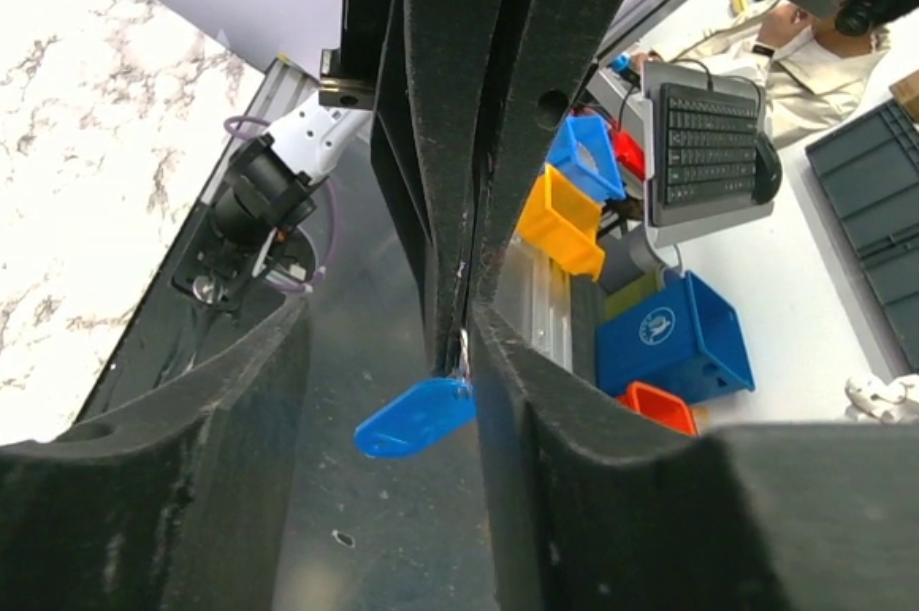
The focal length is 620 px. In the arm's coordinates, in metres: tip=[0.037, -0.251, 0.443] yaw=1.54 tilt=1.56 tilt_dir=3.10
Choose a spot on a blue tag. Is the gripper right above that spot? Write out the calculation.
Blue tag: at (438, 406)
Spot straight below the gripper: (2, 584)
Gap right in the picture ≈ 0.032 m
Gap up in the picture ≈ -0.007 m (measured parallel to the ground, though from here the point appears above the landing spot)
Picture right, in the arm's axes = (cos(yaw), sin(yaw)) = (cos(1.54), sin(1.54)) = (0.031, 1.000)
Picture up, in the arm's axes = (-sin(yaw), cos(yaw)) = (-1.000, 0.031)
Move = gap right * picture right + gap up * picture up = 0.032 * (0.031, 1.000) + (-0.007) * (-1.000, 0.031) = (0.008, 0.032) m
Goal = tip + move = (0.037, -0.251) + (0.008, 0.032) = (0.045, -0.219) m
Length of the move = sqrt(0.008^2 + 0.032^2) = 0.033 m
Lined up (within 0.02 m)? 0.033 >= 0.02, so no
